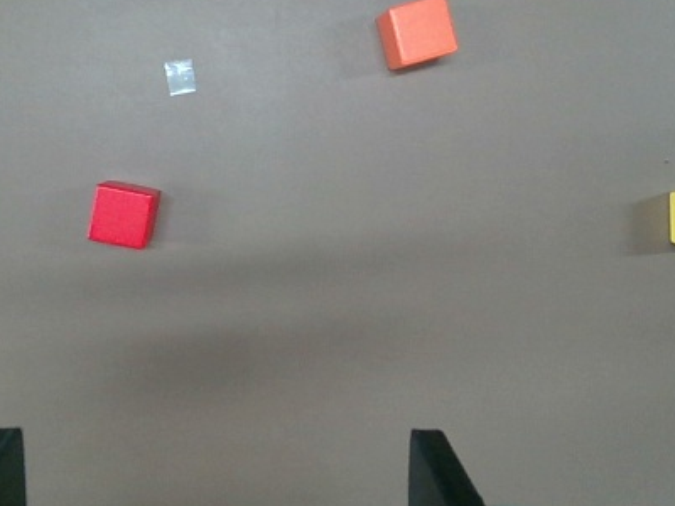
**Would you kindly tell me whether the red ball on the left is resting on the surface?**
It is resting on the surface, but the red object on the left is a block rather than a ball.

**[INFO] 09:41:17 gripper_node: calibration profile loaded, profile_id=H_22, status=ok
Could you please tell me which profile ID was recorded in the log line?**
The profile ID recorded in the log line is H_22.

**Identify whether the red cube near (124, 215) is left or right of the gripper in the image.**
left

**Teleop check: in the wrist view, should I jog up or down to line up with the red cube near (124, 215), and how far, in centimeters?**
up by 1.4 cm

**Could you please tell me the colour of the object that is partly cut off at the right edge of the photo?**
The object at the right edge is yellow.

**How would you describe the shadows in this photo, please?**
Soft and blurry-edged

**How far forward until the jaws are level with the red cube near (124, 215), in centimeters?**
39.0 cm

